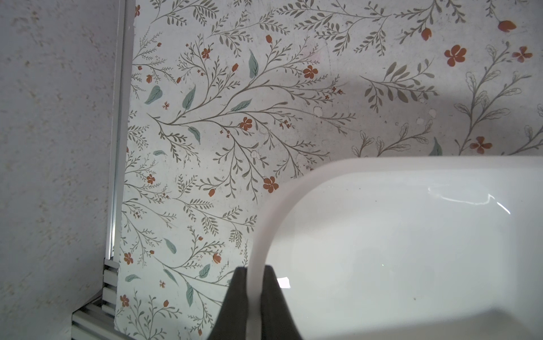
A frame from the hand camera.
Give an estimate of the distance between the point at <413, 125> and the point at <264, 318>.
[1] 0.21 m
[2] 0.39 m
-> [1] 0.21 m
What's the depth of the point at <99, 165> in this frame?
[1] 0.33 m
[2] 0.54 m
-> [1] 0.33 m
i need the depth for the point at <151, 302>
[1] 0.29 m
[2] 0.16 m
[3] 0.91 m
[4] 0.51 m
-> [1] 0.29 m
